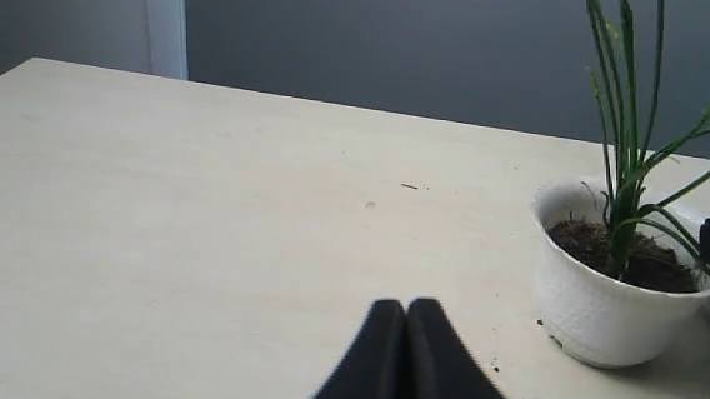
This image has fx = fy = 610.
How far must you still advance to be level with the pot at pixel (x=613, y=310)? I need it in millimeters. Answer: 223
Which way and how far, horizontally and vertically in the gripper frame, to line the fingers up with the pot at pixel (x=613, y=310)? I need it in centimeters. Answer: right 12.9 / down 13.3
